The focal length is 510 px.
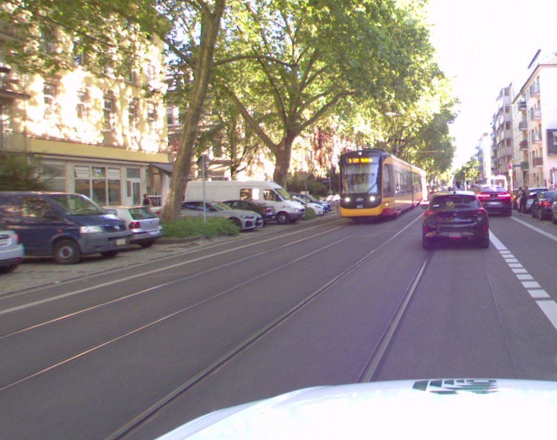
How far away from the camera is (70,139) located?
34536mm

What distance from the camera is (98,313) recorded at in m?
8.28

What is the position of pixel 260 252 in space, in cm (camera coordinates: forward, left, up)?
(1461, 30, -84)

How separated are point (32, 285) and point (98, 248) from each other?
301 centimetres

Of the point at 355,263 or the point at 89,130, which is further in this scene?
the point at 89,130

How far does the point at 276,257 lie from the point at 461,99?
171ft

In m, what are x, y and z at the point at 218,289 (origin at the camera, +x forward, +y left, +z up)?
(9.36, 0.83, -1.11)

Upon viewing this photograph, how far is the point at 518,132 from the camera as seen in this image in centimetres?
6872

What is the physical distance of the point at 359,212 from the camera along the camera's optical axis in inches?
942

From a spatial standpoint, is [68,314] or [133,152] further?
[133,152]

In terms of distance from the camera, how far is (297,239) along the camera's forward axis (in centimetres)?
1790

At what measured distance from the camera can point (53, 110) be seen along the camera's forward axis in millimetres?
33734

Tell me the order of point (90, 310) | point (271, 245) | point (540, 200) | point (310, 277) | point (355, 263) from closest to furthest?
point (90, 310) < point (310, 277) < point (355, 263) < point (271, 245) < point (540, 200)

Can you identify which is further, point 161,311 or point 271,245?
point 271,245

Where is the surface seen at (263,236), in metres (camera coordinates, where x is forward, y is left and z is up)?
(22.08, 0.31, -0.62)

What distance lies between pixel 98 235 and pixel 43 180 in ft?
39.9

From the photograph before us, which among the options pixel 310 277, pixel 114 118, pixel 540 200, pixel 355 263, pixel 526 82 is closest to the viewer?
pixel 310 277

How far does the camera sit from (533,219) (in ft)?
70.4

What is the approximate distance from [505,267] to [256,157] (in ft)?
176

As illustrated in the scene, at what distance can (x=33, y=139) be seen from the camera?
105 ft

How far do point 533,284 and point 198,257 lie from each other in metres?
9.91

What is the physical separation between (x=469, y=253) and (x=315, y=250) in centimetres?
447

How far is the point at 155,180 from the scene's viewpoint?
142ft
